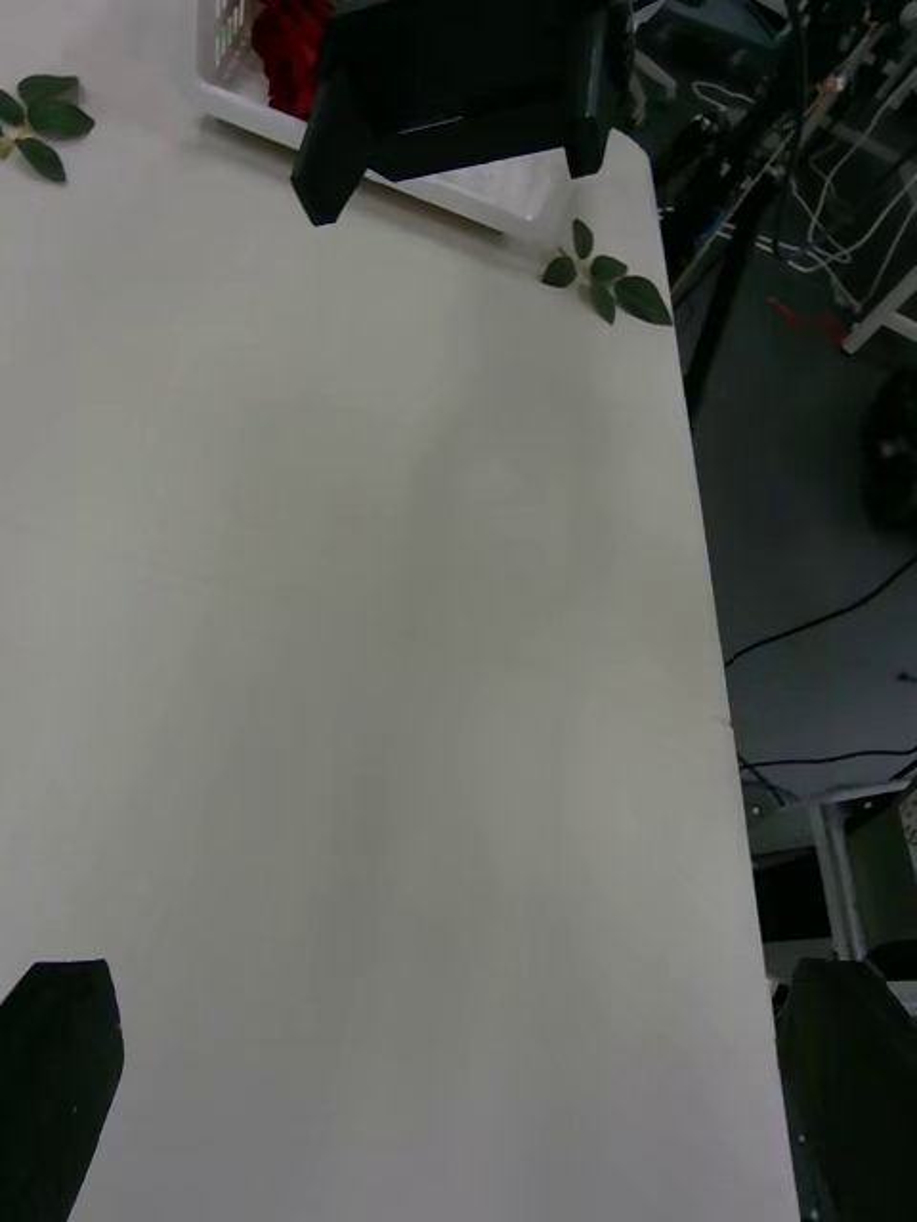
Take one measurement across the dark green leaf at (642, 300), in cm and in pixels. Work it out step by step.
Actual size ≈ 6.8 cm
Edges: (622, 280), (668, 326)
Apparent size = sqrt((668 - 622)^2 + (326 - 280)^2) = 65 px
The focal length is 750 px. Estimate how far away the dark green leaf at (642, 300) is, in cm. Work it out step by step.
Distance from the camera = focal length * actual size / apparent size = 750 * 6.8 / 65 = 78.5 cm
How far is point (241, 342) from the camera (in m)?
0.550
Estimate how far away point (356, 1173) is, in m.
0.316
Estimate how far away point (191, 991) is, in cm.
32.9
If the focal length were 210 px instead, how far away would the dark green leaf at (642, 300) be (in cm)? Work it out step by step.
Distance from the camera = focal length * actual size / apparent size = 210 * 6.8 / 65 = 22.0 cm
